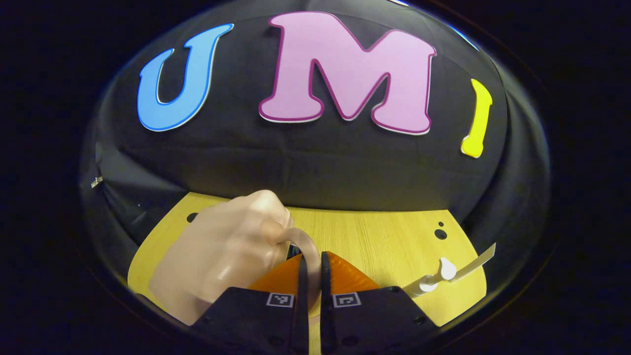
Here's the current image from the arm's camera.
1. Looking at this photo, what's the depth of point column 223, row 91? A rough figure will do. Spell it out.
two hundred thirty-five millimetres
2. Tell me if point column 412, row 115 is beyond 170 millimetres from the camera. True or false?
true
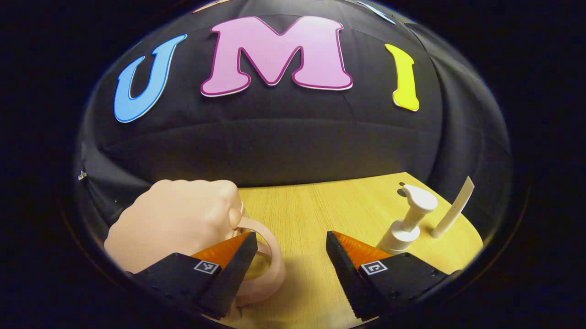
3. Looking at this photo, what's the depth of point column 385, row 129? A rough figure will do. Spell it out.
three hundred ninety-one millimetres
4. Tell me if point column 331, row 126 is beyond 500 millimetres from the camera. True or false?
false
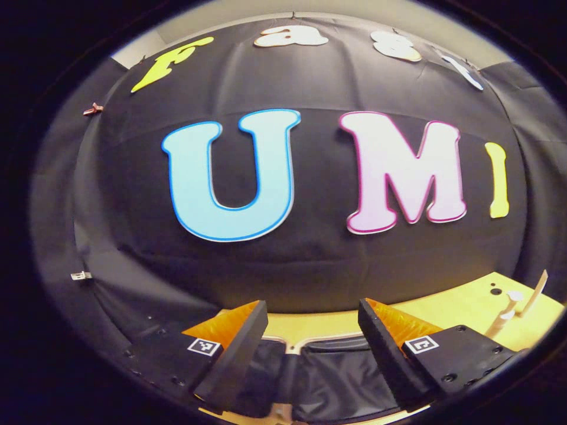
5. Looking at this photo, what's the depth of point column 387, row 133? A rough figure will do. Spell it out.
three hundred forty-three millimetres
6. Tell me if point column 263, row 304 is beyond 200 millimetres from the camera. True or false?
false
